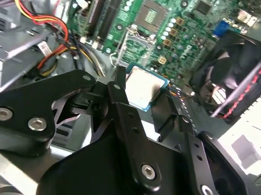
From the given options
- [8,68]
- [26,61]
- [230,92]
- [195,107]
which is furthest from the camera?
[195,107]

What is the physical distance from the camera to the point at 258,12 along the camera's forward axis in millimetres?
246

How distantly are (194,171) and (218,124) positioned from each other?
0.550 feet

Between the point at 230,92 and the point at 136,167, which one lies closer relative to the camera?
the point at 136,167

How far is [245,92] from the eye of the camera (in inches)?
6.75

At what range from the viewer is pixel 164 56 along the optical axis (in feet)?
1.021

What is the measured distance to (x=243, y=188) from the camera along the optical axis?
85 mm

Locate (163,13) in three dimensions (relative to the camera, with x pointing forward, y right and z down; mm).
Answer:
(273, 52, -132)

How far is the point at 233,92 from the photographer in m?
0.185

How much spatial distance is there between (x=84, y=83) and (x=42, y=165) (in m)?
0.052

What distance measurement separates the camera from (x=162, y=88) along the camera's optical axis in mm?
153

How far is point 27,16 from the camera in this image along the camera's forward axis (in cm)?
21.3

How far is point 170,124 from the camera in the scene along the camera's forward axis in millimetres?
124

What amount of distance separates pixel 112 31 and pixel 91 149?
256 mm

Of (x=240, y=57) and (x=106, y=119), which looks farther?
(x=240, y=57)

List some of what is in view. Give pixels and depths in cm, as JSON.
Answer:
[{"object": "cpu", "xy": [143, 87], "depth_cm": 15.1}, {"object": "black fan", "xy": [226, 73], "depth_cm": 21.0}]

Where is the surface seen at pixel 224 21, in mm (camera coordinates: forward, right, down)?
(279, 150, -122)
